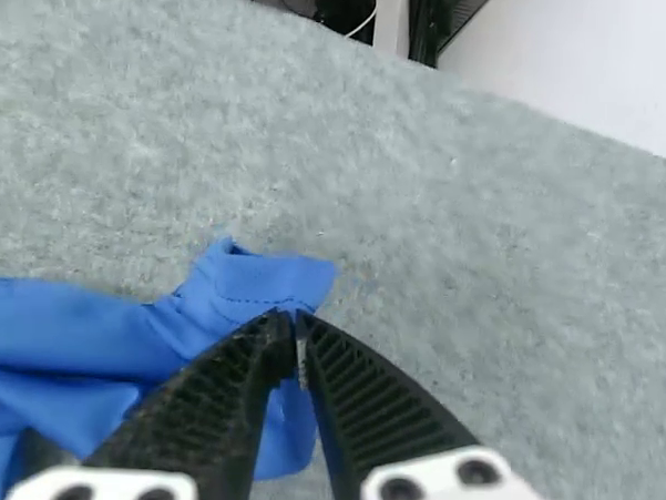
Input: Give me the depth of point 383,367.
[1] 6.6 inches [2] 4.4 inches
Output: 2
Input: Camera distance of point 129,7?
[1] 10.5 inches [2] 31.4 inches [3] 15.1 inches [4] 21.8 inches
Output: 1
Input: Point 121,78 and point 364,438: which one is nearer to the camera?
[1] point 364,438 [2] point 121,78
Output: 1
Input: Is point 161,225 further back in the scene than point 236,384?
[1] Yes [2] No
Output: 1
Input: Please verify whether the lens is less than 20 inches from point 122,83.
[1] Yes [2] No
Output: 1
